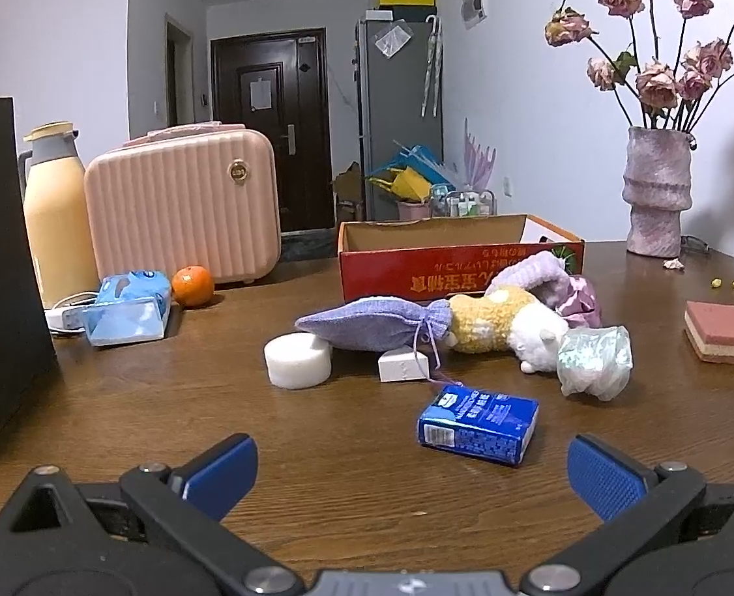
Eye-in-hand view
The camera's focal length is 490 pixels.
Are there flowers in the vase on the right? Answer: Yes, the vase holds several pinkish flowers.
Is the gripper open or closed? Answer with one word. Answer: Open
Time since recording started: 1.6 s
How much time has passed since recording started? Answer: 1.6 s
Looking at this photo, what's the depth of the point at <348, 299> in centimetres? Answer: 61.8 cm.
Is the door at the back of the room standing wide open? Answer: No, the door at the back is closed.
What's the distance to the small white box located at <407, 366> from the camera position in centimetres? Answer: 41.8 cm.
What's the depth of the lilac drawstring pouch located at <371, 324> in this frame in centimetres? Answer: 41.9 cm.
